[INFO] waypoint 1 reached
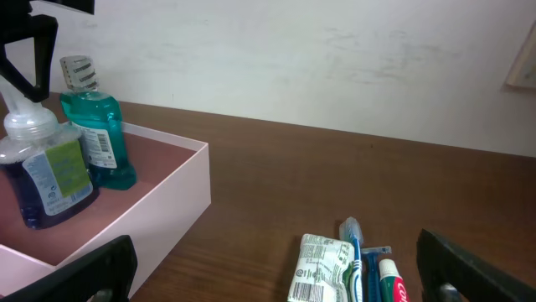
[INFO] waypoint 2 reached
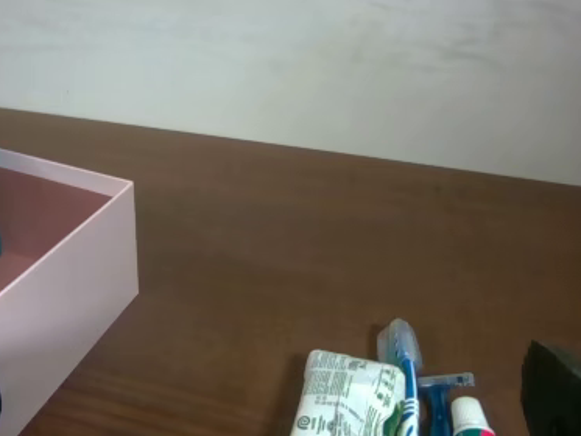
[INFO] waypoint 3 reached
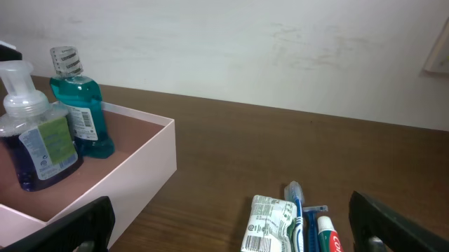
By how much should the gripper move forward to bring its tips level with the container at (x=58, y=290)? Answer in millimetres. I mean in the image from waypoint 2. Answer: The approach depth from the fingertips to the container at (x=58, y=290) is about 147 millimeters.
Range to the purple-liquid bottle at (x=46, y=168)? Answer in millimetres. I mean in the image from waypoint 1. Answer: The photo places the purple-liquid bottle at (x=46, y=168) at a depth of 277 millimeters.
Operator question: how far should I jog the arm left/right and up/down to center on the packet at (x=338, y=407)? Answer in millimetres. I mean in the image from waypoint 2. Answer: Lining up the fingers on the packet at (x=338, y=407) means moving them 49 millimeters right and 131 millimeters down.
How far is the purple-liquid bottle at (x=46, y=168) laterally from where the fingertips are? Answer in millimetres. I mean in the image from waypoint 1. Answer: The arm's lateral step to align the jaws with the purple-liquid bottle at (x=46, y=168) is 227 millimeters left.
